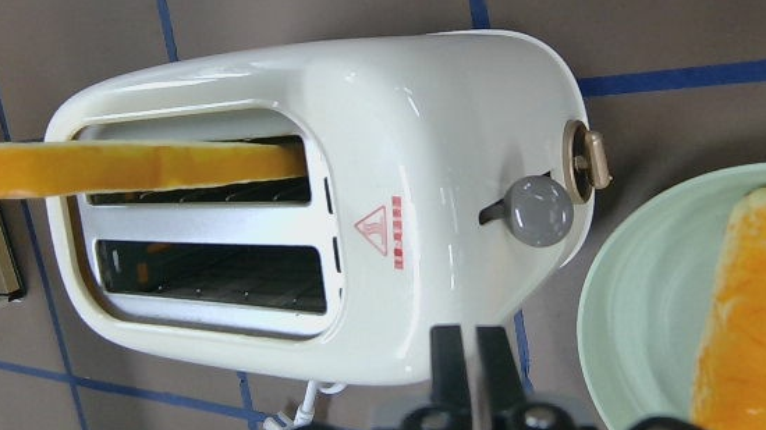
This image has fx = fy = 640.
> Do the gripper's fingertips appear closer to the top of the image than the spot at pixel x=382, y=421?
yes
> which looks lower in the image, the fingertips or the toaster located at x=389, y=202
the fingertips
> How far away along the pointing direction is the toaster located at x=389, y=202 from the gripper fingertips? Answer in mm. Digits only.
54
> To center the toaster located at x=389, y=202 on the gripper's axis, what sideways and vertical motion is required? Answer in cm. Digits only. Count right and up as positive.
(-2.2, 3.1)
